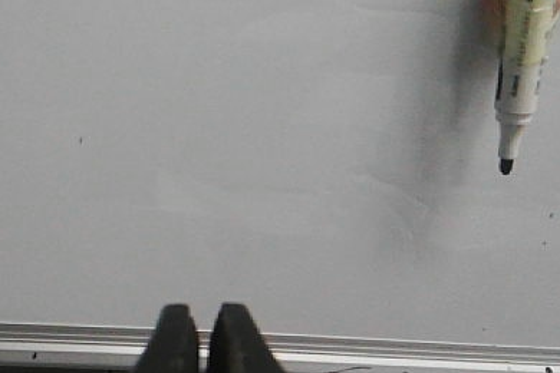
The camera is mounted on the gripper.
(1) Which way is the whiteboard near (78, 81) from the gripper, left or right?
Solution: Looks like left.
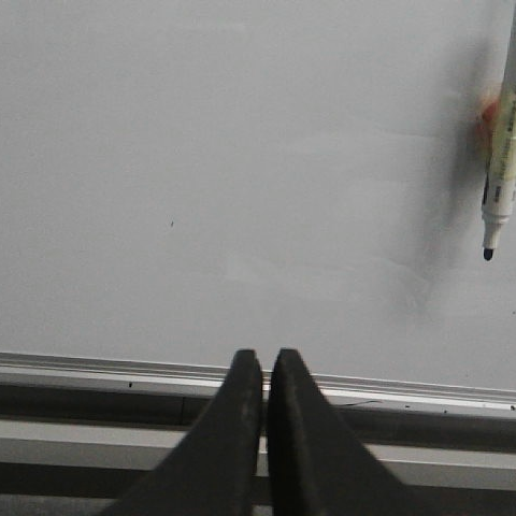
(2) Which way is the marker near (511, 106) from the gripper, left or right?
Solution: Looks like right.
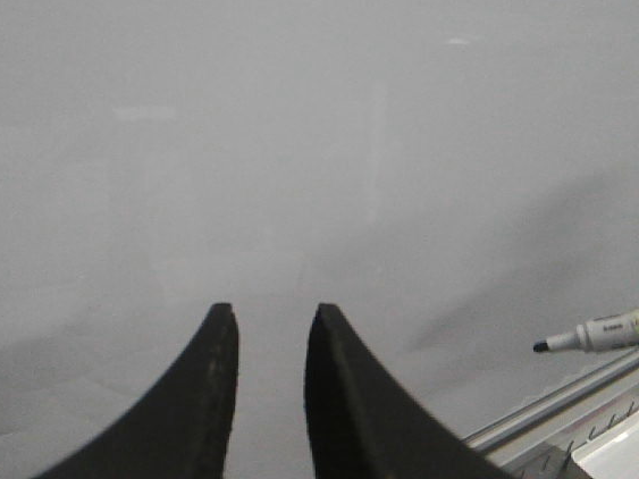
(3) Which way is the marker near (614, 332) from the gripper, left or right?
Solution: Looks like right.
